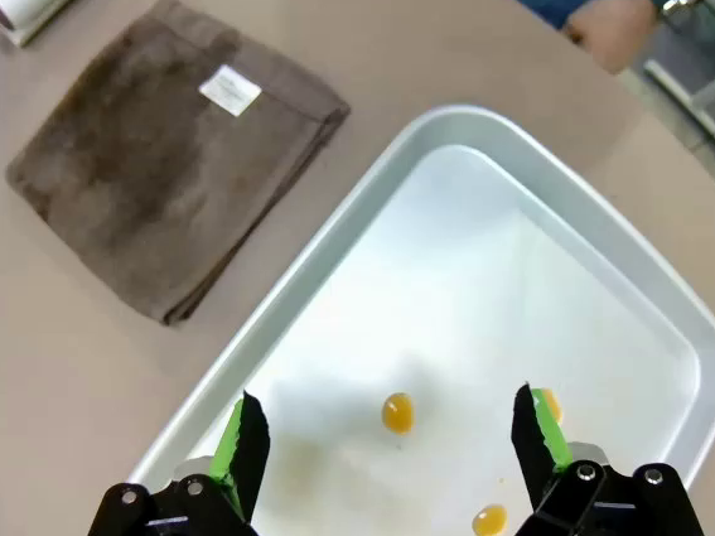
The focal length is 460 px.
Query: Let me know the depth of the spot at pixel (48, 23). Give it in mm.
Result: 262 millimetres
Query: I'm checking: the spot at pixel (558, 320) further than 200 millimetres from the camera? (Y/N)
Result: Y
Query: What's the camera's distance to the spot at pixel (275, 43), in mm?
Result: 274 millimetres
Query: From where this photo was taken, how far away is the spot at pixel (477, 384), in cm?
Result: 25.1 centimetres
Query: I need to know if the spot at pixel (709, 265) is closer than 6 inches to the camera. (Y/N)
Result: N
